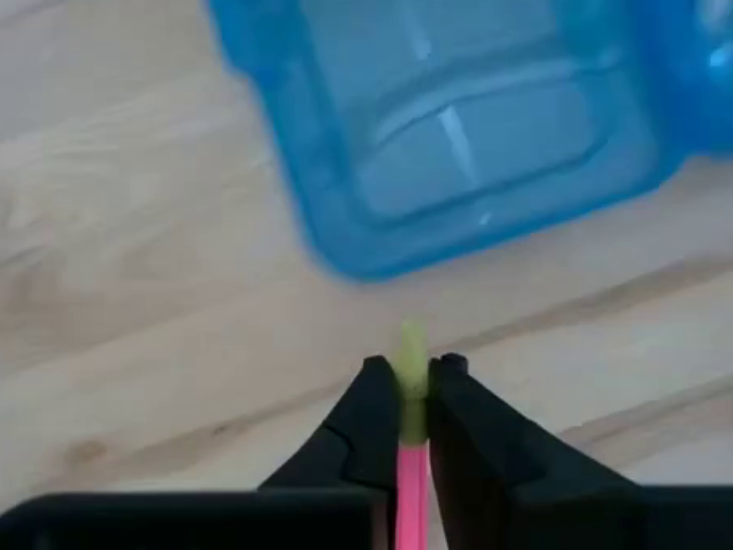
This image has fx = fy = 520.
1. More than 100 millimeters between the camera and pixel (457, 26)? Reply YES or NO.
YES
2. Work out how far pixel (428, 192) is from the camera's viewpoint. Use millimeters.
211 millimeters
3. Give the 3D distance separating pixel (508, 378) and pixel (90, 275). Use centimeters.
18.0 centimeters
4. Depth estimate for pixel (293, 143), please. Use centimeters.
21.4 centimeters
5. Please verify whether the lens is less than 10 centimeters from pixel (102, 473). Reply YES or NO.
NO
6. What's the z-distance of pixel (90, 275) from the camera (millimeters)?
218 millimeters
